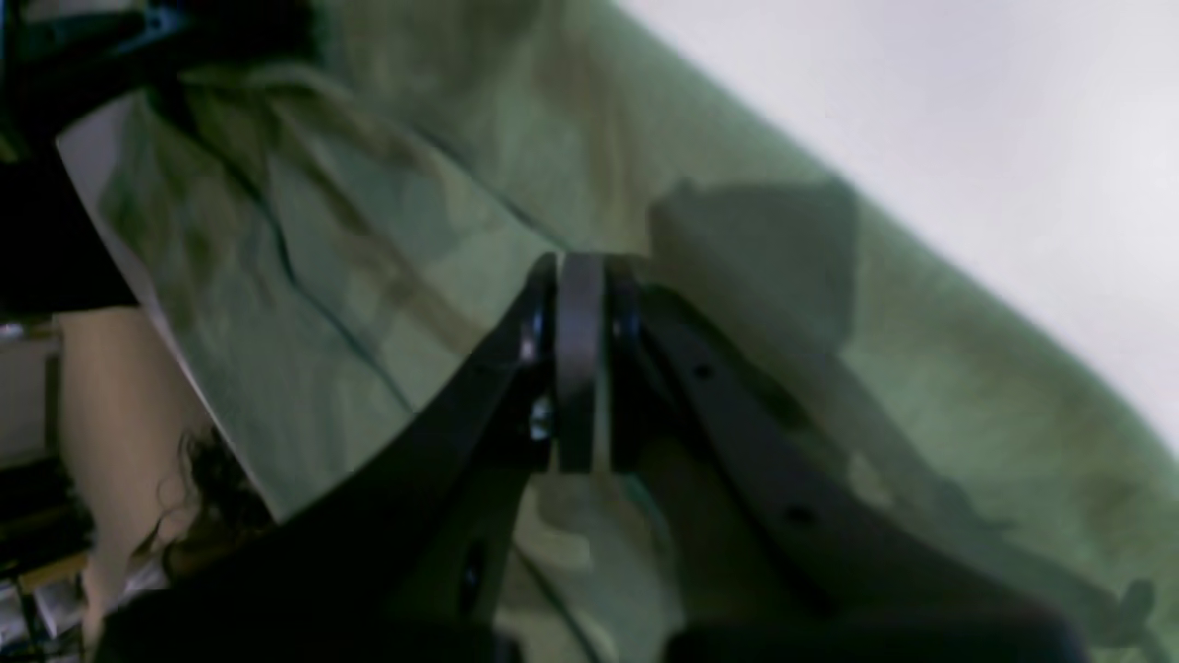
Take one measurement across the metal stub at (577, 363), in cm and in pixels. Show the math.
True size ≈ 4.3 cm
Endpoints: (574, 472), (582, 254)
Apparent size = sqrt((582 - 574)^2 + (472 - 254)^2) = 218 px
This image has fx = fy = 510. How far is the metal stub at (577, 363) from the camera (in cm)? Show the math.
Distance = focal length * true size / apparent size = 510 * 4.3 / 218 = 10.1 cm
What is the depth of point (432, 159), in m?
0.166
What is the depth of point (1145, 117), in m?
0.086
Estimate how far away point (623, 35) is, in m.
0.130
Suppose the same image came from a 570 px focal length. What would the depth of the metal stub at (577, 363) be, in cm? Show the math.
Distance = focal length * true size / apparent size = 570 * 4.3 / 218 = 11.2 cm
